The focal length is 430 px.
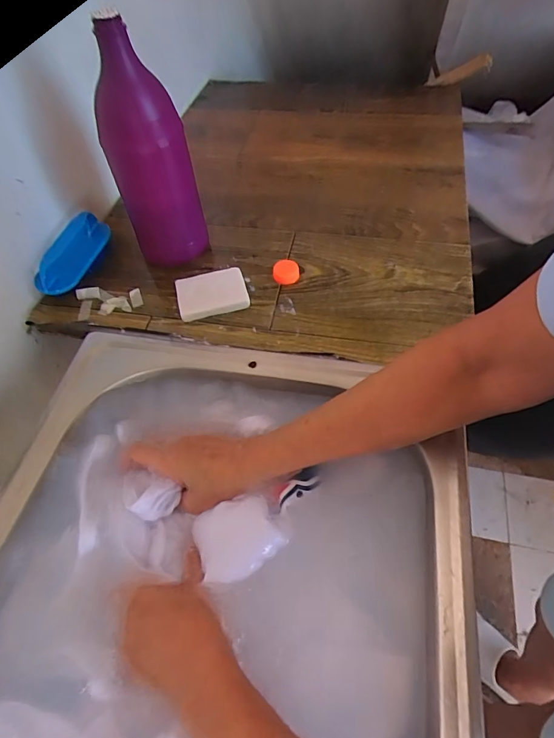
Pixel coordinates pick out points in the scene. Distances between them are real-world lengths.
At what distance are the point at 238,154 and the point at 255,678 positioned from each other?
2.274ft

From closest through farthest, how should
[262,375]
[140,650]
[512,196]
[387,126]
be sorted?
[140,650] → [262,375] → [387,126] → [512,196]

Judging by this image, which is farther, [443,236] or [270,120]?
[270,120]

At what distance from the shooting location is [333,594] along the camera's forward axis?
1.139ft

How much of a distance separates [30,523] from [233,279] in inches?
12.49

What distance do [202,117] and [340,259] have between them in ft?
1.414

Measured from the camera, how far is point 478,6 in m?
0.866

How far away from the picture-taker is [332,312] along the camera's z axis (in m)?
0.487

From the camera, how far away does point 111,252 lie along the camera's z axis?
0.568m

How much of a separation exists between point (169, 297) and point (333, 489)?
0.954 feet

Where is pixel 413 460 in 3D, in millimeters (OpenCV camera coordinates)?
(123, 82, 387)

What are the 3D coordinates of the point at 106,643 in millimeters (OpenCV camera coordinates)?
(-131, 211, 330)

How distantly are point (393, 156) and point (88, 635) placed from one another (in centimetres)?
71.6

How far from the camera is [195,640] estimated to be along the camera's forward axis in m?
0.309

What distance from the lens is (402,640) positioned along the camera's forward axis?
327 mm

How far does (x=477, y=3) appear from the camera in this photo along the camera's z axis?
0.854 meters

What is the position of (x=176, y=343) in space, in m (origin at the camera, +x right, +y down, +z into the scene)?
(-0.110, -0.028, 0.469)

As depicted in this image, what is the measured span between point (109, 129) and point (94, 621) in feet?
1.420

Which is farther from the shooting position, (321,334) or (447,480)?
(321,334)

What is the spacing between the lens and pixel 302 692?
0.309 meters

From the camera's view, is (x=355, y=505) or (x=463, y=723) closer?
(x=463, y=723)

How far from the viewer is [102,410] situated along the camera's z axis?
44.1 centimetres

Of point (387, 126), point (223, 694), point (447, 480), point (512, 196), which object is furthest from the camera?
point (512, 196)
